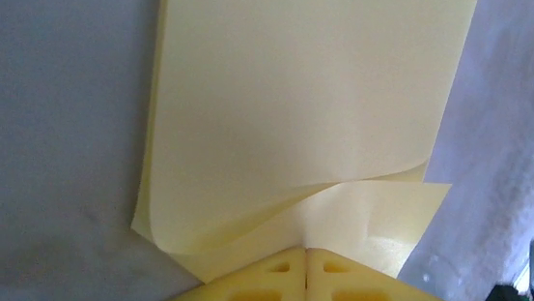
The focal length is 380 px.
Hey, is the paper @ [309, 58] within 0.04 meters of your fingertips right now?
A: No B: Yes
A
